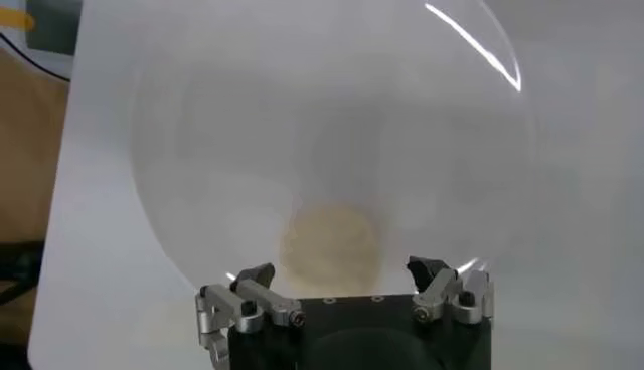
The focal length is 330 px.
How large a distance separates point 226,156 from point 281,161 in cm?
4.4

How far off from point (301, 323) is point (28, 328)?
1.203 metres

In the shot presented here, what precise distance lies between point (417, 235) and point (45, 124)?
3.619ft

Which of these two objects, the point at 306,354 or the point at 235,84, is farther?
the point at 235,84

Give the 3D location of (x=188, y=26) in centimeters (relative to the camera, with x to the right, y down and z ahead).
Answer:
(-10.5, -12.7, 25.5)

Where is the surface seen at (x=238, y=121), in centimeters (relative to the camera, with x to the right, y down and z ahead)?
(-6.9, -5.7, 26.9)

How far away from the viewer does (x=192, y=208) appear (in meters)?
0.266

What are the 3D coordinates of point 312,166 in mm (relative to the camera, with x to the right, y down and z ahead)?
(-10, -21, 274)

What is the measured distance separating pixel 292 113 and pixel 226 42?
7.5cm

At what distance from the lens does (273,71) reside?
0.270 meters

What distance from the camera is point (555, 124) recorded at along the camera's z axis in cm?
28.8

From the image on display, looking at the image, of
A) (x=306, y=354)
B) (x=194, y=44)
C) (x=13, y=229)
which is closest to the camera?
(x=306, y=354)

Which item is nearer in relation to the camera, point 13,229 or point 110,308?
point 110,308

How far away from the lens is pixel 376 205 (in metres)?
0.278

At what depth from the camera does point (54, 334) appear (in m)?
0.260

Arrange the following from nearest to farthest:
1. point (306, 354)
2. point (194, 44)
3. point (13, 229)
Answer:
point (306, 354), point (194, 44), point (13, 229)

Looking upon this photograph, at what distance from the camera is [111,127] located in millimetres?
262

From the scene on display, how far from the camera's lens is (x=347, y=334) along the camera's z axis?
139mm

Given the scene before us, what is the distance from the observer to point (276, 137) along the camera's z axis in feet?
0.891

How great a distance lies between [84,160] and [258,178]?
138 mm

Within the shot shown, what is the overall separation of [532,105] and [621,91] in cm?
8.6

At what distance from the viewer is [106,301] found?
0.263 m
